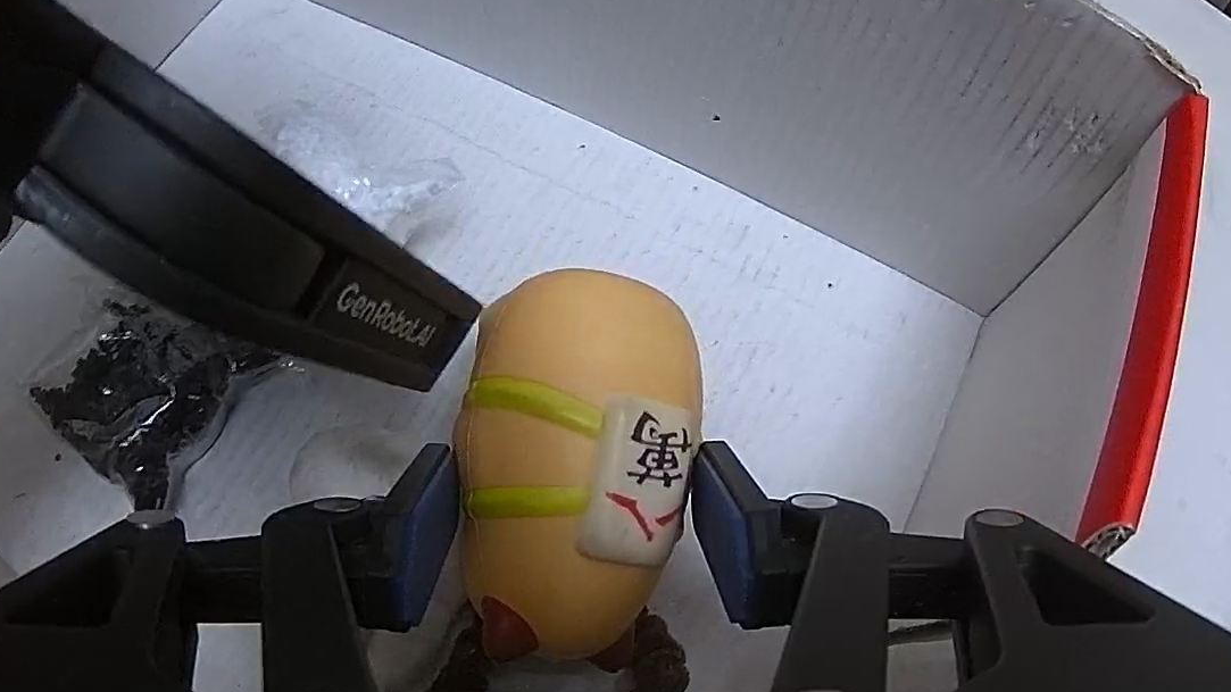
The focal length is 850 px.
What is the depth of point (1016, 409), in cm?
16.0
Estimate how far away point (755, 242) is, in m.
0.234
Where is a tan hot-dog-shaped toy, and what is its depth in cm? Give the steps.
Position in the image: (574, 439)
Endpoints: (566, 658), (585, 270)
Span in pixels = sqrt((585 - 566)^2 + (658 - 270)^2) = 388 px
Physical span: about 6.4 cm
Distance = focal length * physical span / span in pixels = 850 * 6.4 / 388 = 14.0 cm
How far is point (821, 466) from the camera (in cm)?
20.5
